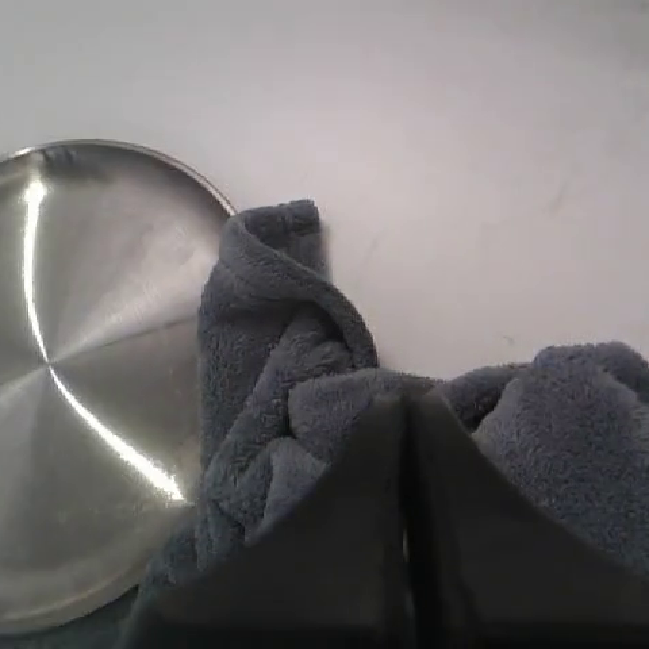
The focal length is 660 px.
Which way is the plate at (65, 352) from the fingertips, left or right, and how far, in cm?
For the plate at (65, 352): 18.3 centimetres left.

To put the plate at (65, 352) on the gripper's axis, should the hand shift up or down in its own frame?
It's down in the gripper's frame.

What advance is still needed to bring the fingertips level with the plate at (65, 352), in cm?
Estimated 22.8 centimetres.

